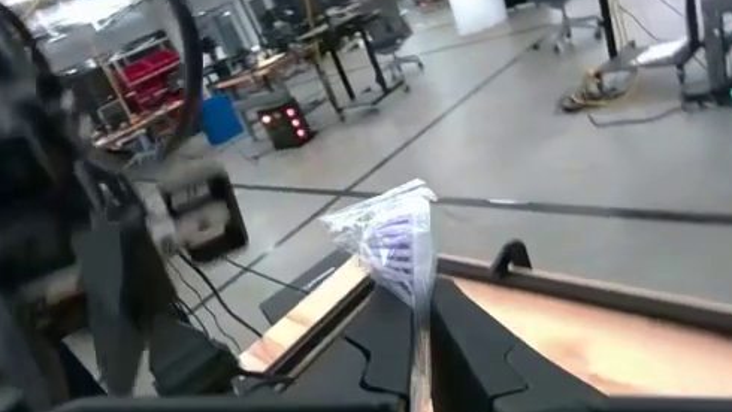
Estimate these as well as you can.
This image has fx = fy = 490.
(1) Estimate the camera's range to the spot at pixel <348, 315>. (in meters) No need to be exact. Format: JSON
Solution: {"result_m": 0.76}
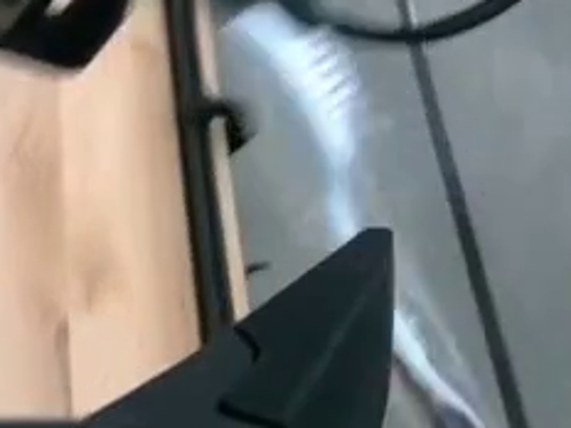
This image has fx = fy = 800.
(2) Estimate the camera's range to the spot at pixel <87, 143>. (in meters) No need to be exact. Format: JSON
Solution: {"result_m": 0.63}
